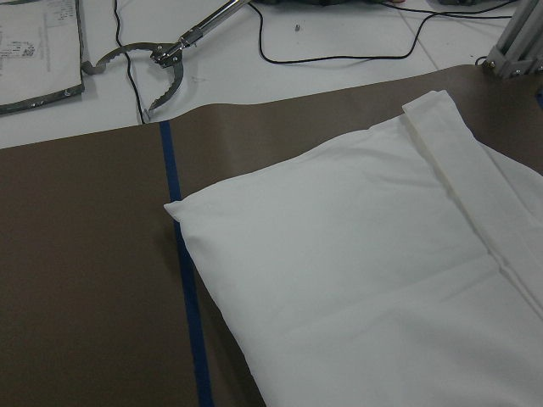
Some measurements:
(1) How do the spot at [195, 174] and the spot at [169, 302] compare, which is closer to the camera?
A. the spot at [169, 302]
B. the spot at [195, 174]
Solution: A
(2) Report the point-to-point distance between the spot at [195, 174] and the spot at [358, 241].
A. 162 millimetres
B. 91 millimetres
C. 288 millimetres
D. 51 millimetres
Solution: A
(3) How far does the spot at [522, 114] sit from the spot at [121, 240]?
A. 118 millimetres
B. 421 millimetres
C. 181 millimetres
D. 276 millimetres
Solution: B
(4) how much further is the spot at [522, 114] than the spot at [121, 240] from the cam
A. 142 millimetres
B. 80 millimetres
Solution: B
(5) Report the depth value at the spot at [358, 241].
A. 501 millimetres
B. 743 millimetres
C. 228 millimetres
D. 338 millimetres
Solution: D
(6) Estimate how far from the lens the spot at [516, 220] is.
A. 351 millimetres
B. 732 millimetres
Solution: A
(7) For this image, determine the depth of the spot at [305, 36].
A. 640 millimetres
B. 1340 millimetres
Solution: A
